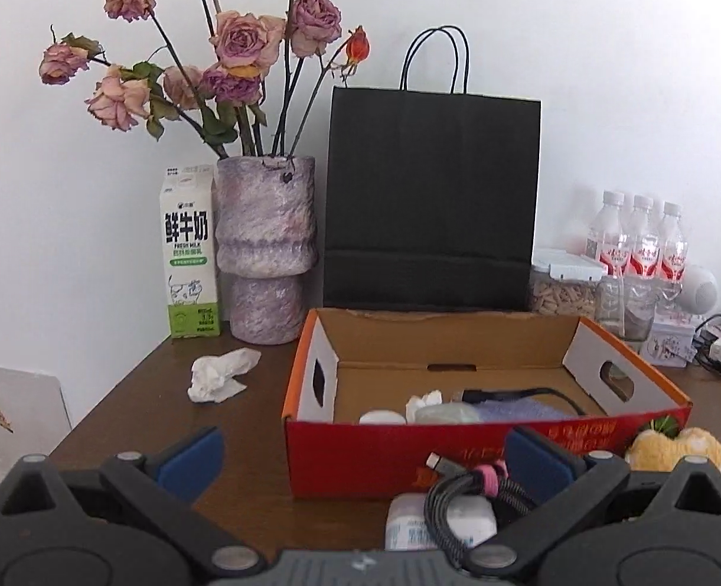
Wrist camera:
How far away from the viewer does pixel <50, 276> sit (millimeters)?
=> about 682 millimeters
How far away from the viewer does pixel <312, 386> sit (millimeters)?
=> about 362 millimeters
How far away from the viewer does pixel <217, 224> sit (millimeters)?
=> about 561 millimeters
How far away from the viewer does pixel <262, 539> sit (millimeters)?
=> about 255 millimeters
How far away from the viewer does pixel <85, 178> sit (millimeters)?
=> about 631 millimeters
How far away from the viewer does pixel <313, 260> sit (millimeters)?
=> about 563 millimeters
